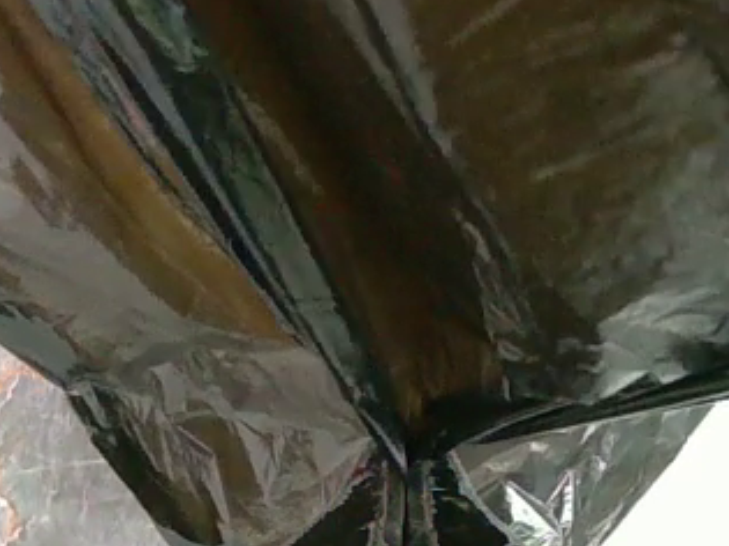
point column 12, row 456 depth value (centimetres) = 23
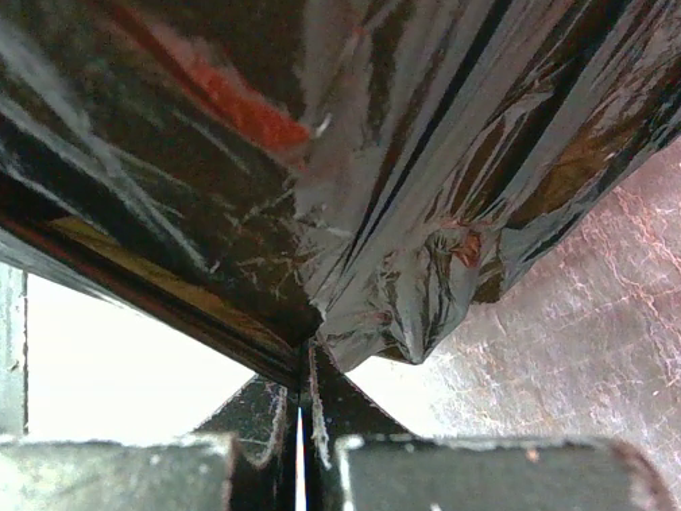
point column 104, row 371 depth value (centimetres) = 28
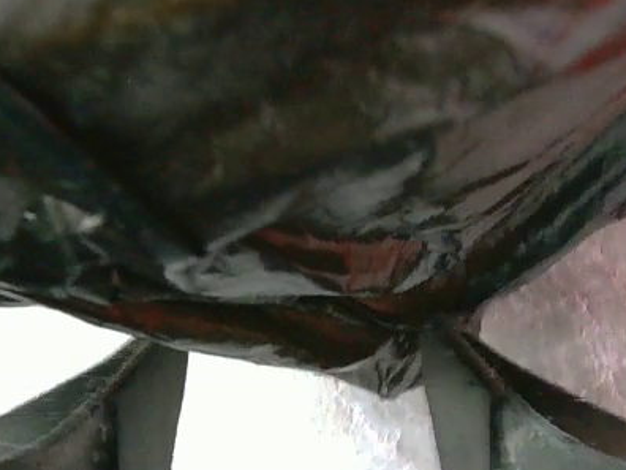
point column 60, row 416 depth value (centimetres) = 9
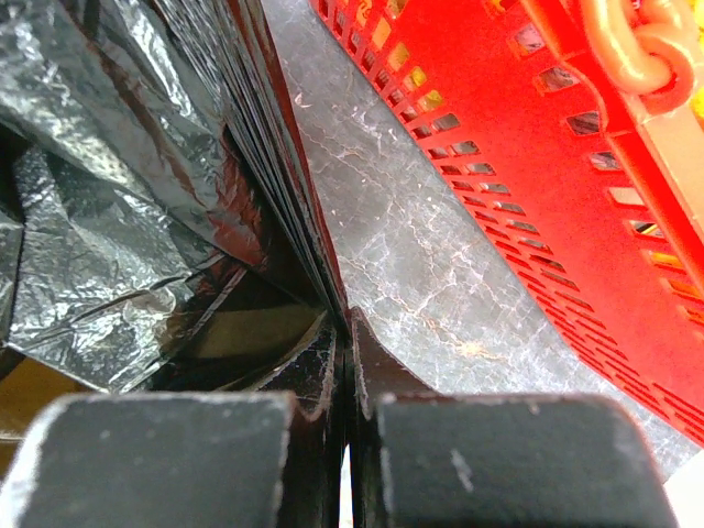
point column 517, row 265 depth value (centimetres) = 33
